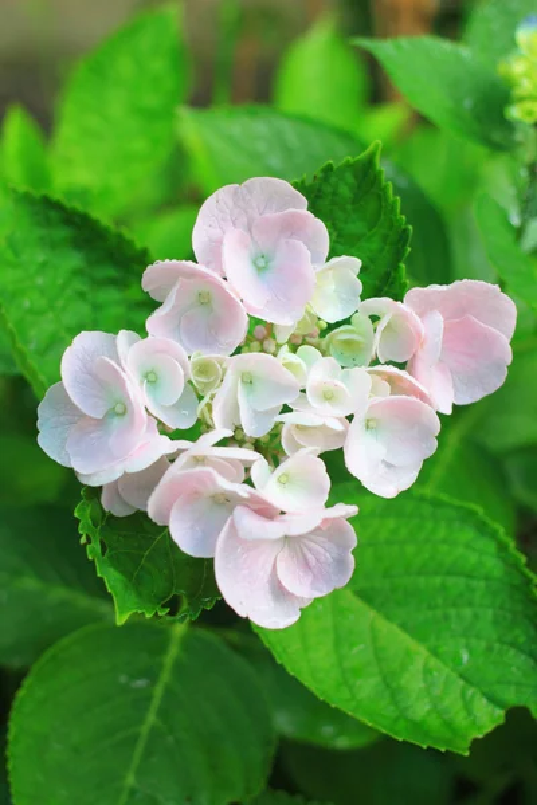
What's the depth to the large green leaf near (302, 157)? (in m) I'd estimate 0.532 m.
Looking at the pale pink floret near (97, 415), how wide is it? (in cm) Approximately 3.7 cm.
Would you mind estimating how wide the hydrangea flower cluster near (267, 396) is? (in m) 0.117 m wide.
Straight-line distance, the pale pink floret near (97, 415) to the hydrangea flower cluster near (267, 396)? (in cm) I'd say 4.4 cm.
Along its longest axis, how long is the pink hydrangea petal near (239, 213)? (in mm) Roughly 30 mm.
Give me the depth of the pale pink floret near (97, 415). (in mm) The depth is 355 mm.
